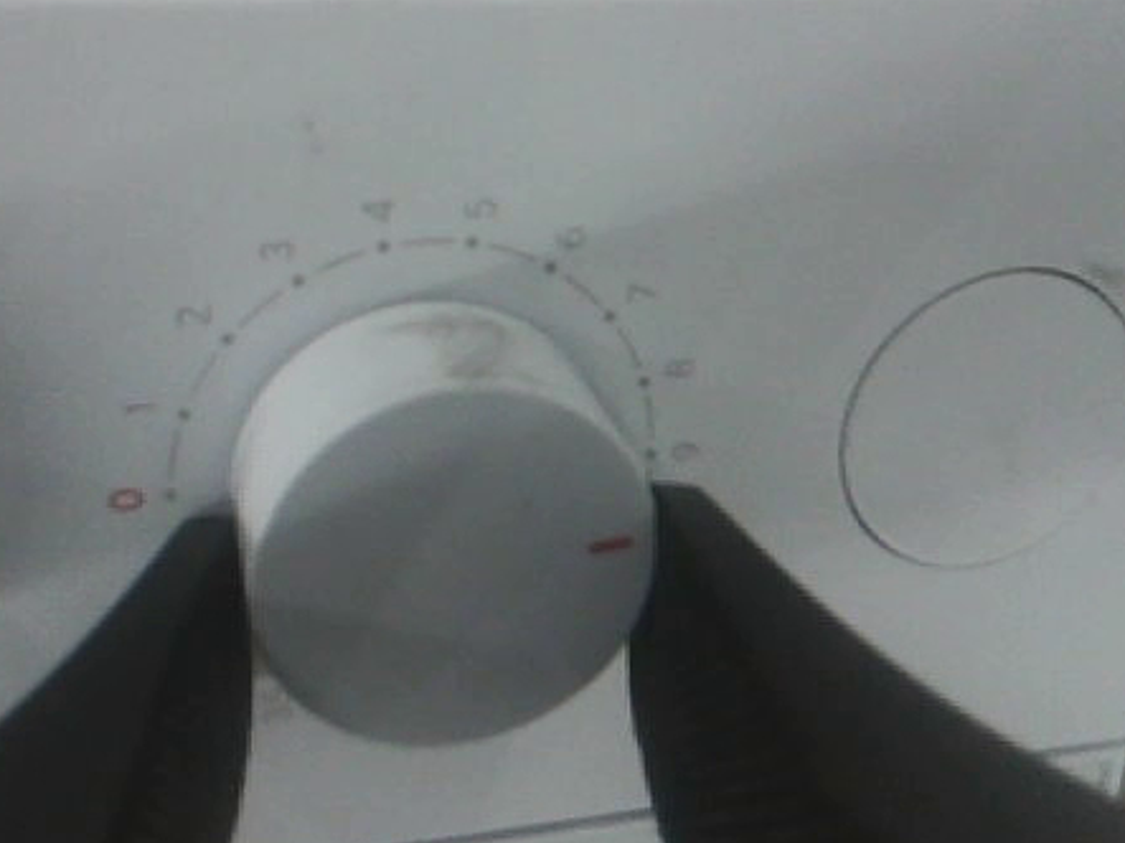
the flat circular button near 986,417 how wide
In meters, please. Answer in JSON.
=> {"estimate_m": 0.034}
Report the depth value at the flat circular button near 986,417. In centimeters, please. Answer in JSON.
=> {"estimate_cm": 13.4}
